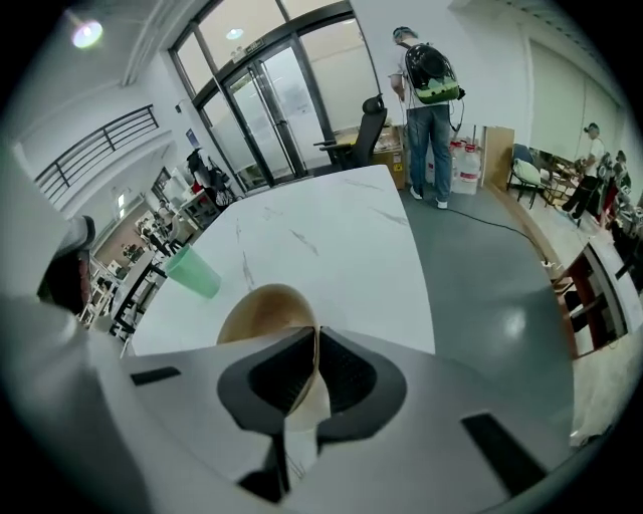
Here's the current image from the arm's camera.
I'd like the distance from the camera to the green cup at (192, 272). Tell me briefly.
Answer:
Approximately 21 centimeters.
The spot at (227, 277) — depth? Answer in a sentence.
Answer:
It's 28 centimeters away.
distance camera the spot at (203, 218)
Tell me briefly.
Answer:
Somewhere near 285 centimeters.
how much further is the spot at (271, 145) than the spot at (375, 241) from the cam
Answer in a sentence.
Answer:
The spot at (271, 145) is farther by 231 centimeters.
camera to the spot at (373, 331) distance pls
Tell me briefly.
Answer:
Somewhere near 14 centimeters.
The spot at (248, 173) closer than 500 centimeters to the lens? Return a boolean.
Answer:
true
